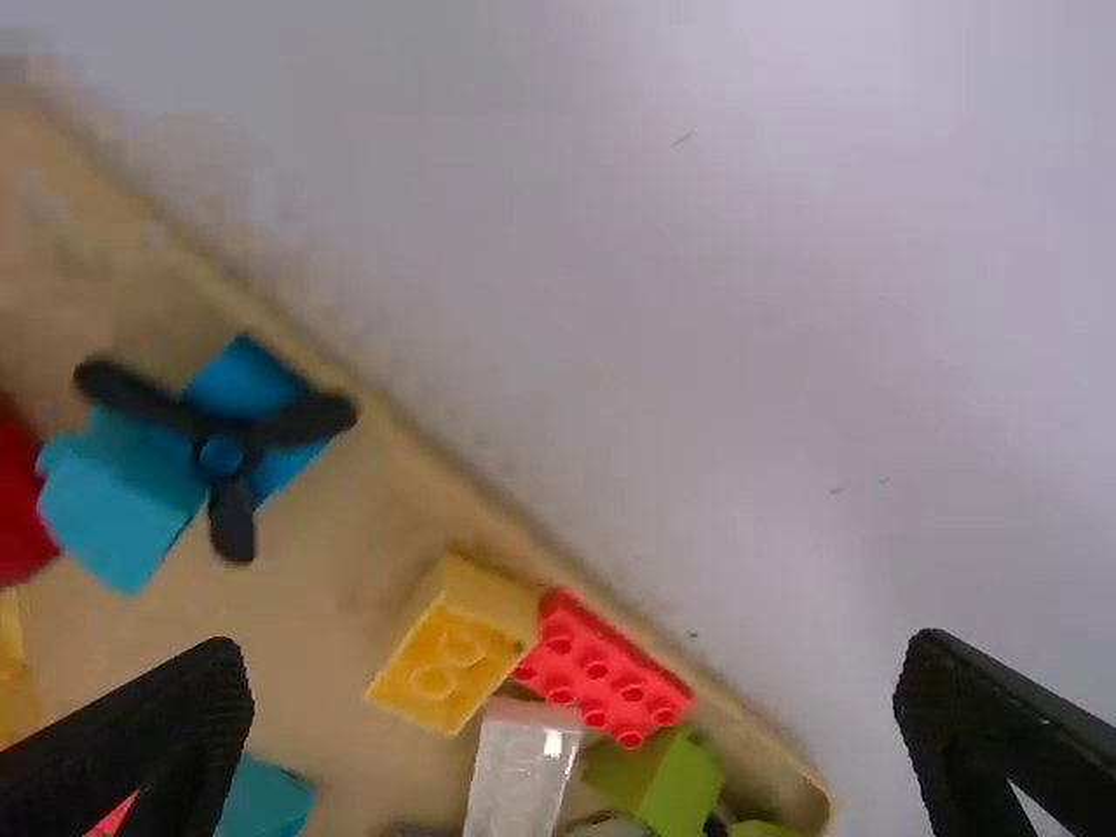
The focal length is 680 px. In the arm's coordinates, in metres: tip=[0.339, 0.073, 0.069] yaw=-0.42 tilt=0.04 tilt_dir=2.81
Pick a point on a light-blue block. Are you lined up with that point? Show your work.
Light-blue block: pixel (121, 506)
Spot straight below the gripper: (588, 391)
Offset right in the image ≈ -0.106 m
Offset up in the image ≈ -0.011 m
Image right, in the arm's axes = (cos(yaw), sin(yaw)) = (cos(-0.42), sin(-0.42)) = (0.913, -0.408)
Image up, in the arm's axes = (-sin(yaw), cos(yaw)) = (0.408, 0.913)
Move = offset right × image right + offset up × image up = -0.106 × (0.913, -0.408) + (-0.011) × (0.408, 0.913) = (-0.101, 0.033) m
Target = tip + move = (0.339, 0.073) + (-0.101, 0.033) = (0.238, 0.106) m
Distance to move = √((-0.101)² + 0.033²) = 0.106 m
Lined up (within 0.02 m)? 0.106 ≥ 0.02, so no
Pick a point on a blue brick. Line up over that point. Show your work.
Blue brick: pixel (241, 386)
Spot straight below the gripper: (588, 391)
Offset right in the image ≈ -0.080 m
Offset up in the image ≈ 0.012 m
Image right, in the arm's axes = (cos(yaw), sin(yaw)) = (cos(-0.42), sin(-0.42)) = (0.913, -0.408)
Image up, in the arm's axes = (-sin(yaw), cos(yaw)) = (0.408, 0.913)
Move = offset right × image right + offset up × image up = -0.080 × (0.913, -0.408) + 0.012 × (0.408, 0.913) = (-0.068, 0.044) m
Target = tip + move = (0.339, 0.073) + (-0.068, 0.044) = (0.271, 0.117) m
Distance to move = √((-0.068)² + 0.044²) = 0.081 m
Lined up to begin with (within 0.02 m)? 0.081 ≥ 0.02, so no
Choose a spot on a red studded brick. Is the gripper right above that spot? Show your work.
Red studded brick: pixel (602, 670)
Spot straight below the gripper: (588, 391)
Offset right in the image ≈ 0.005 m
Offset up in the image ≈ -0.091 m
Image right, in the arm's axes = (cos(yaw), sin(yaw)) = (cos(-0.42), sin(-0.42)) = (0.913, -0.408)
Image up, in the arm's axes = (-sin(yaw), cos(yaw)) = (0.408, 0.913)
Move = offset right × image right + offset up × image up = 0.005 × (0.913, -0.408) + (-0.091) × (0.408, 0.913) = (-0.033, -0.085) m
Target = tip + move = (0.339, 0.073) + (-0.033, -0.085) = (0.306, -0.012) m
Distance to move = √((-0.033)² + (-0.085)²) = 0.091 m
Lined up (within 0.02 m)? 0.091 ≥ 0.02, so no
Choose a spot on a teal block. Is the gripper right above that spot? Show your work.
Teal block: pixel (267, 804)
Spot straight below the gripper: (588, 391)
Offset right in the image ≈ -0.113 m
Offset up in the image ≈ -0.152 m
Image right, in the arm's axes = (cos(yaw), sin(yaw)) = (cos(-0.42), sin(-0.42)) = (0.913, -0.408)
Image up, in the arm's axes = (-sin(yaw), cos(yaw)) = (0.408, 0.913)
Move = offset right × image right + offset up × image up = -0.113 × (0.913, -0.408) + (-0.152) × (0.408, 0.913) = (-0.165, -0.093) m
Target = tip + move = (0.339, 0.073) + (-0.165, -0.093) = (0.174, -0.020) m
Distance to move = √((-0.165)² + (-0.093)²) = 0.189 m
Lined up (within 0.02 m)? 0.189 ≥ 0.02, so no
